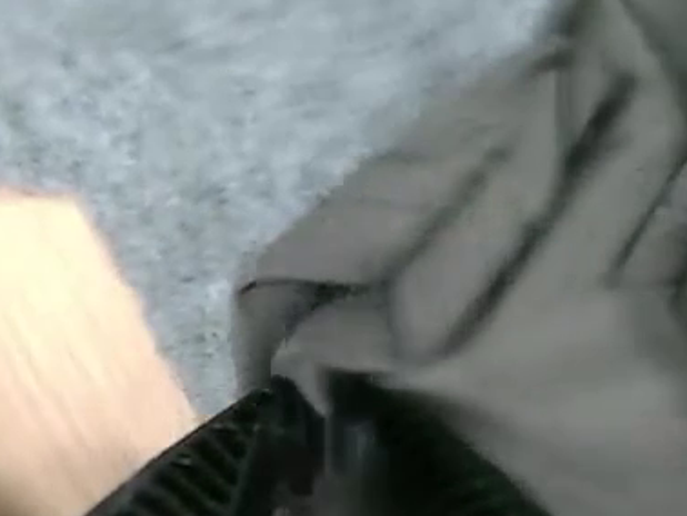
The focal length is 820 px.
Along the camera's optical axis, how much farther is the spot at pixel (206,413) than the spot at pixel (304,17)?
Approx. 2.7 cm
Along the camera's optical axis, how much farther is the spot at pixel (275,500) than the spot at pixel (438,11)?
Approx. 2.6 cm
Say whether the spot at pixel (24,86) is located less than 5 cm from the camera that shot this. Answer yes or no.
No
